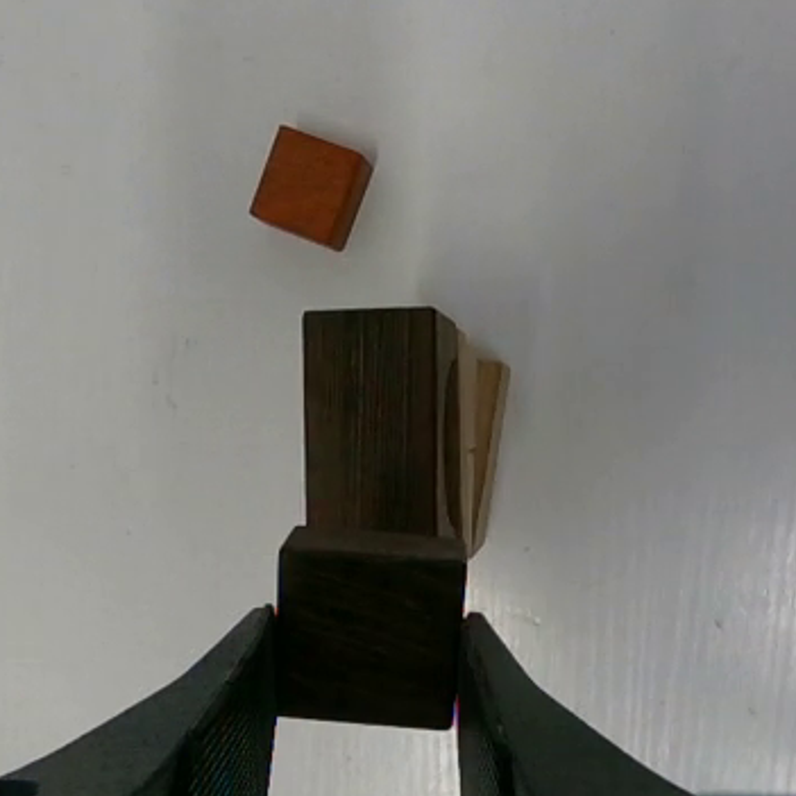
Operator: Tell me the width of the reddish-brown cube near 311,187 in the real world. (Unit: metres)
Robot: ~0.032 m
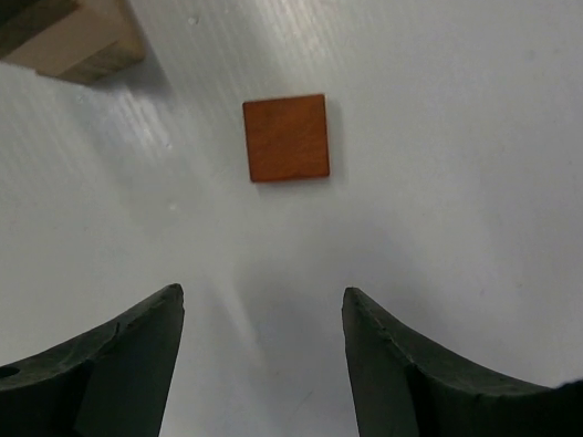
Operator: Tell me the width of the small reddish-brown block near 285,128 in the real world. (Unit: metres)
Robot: ~0.029 m
